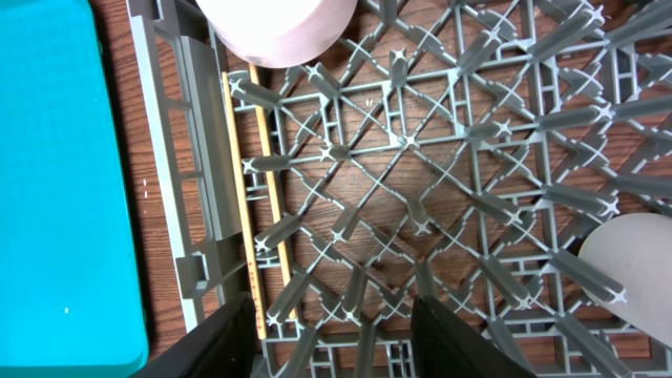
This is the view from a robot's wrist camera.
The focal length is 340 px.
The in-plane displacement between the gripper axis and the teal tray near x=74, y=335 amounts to 28.8 cm left and 23.2 cm down.
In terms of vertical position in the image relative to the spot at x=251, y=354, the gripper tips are further up.
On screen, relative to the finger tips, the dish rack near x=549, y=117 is higher.
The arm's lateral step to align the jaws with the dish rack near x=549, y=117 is 15.3 cm right.
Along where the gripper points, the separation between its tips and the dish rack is 16.9 cm.
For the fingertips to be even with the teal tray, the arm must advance 19.7 cm.
